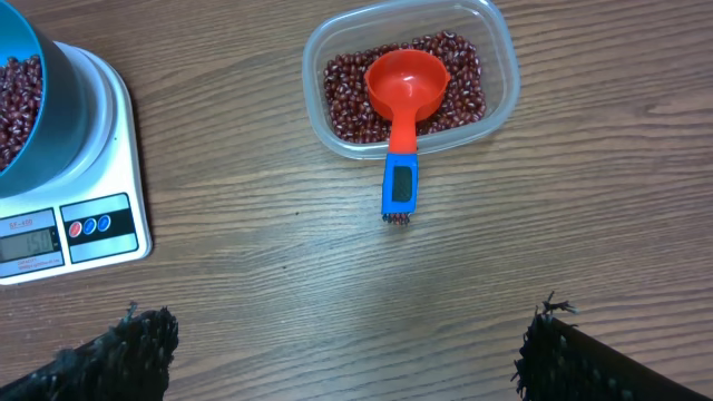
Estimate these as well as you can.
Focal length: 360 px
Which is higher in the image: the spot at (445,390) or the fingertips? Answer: the fingertips
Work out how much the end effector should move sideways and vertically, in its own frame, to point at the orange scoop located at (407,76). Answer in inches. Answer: right 1.8 in; up 1.5 in
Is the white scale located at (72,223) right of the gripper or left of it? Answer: left
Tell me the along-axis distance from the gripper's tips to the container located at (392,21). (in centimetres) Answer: 25.2 cm
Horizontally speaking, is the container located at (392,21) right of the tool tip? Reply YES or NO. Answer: YES
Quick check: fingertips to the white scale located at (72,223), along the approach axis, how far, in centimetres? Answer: 22.0 cm
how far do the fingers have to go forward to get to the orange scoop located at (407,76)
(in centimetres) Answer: 26.1 cm
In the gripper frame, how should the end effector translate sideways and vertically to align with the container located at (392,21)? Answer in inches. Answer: right 1.2 in; up 3.2 in
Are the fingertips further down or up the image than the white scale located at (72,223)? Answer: down
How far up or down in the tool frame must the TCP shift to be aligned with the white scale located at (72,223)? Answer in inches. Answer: down 3.5 in
